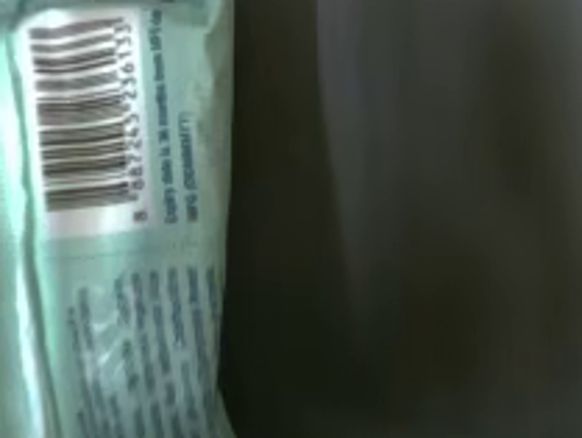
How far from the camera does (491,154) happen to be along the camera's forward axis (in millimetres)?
137

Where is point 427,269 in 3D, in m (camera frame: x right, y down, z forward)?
(0.020, 0.008, 0.139)

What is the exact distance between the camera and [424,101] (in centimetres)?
13.6

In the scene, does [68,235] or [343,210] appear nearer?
[68,235]

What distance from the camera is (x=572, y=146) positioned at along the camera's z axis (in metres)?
0.135

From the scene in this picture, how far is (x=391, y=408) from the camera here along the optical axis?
140 millimetres

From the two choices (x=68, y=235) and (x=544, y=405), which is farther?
(x=544, y=405)

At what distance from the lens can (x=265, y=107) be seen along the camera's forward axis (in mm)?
138

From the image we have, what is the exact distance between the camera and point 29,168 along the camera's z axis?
112 mm

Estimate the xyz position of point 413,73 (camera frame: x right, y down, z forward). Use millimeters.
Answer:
(18, -21, 136)

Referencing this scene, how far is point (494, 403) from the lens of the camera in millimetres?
140

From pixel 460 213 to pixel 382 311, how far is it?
0.019 m

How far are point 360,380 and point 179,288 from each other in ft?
0.125

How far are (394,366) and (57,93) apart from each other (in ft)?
0.214

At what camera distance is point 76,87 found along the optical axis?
0.111 meters

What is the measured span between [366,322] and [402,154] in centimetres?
2.6

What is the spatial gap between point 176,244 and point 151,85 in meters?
0.020

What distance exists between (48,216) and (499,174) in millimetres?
66

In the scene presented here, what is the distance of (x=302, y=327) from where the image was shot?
14.0cm

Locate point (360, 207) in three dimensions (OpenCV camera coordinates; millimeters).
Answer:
(10, -1, 138)
